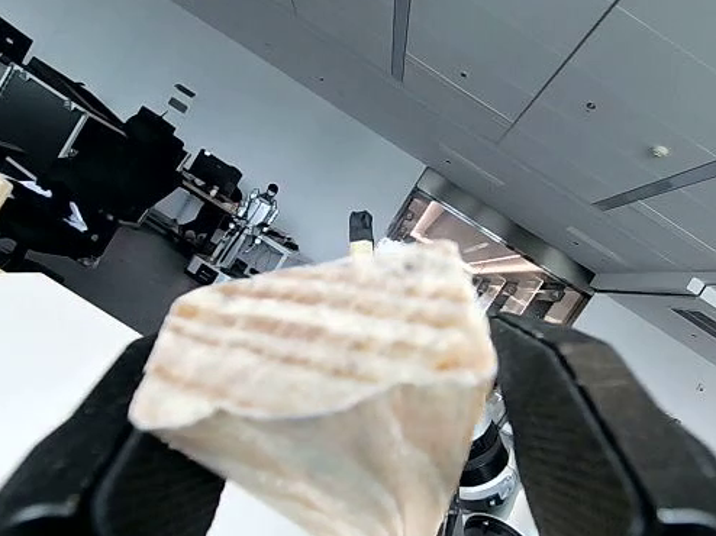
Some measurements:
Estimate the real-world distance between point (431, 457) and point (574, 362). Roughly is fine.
around 0.03 m
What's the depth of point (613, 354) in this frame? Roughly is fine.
around 0.07 m
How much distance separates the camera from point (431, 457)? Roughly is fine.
around 0.07 m
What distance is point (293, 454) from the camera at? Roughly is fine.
around 0.06 m
